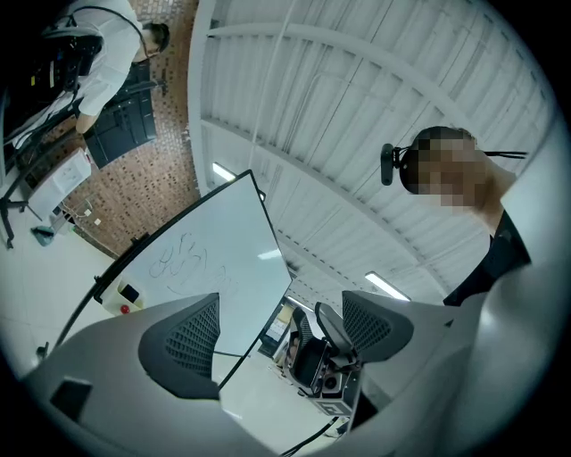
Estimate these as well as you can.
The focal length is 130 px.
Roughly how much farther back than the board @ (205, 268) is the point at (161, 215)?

1.7 m

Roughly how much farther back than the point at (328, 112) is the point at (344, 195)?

0.5 m

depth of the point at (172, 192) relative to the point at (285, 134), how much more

0.7 m

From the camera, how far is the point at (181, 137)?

1.7 m

